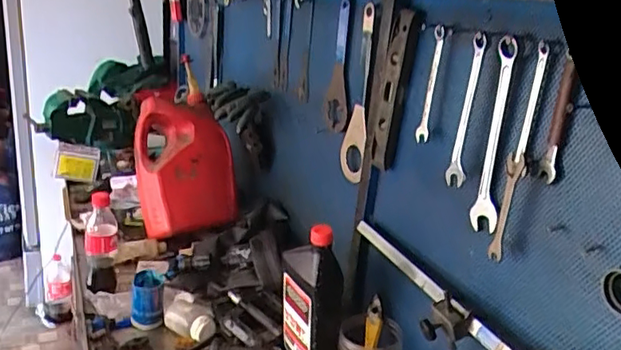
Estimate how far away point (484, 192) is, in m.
0.639
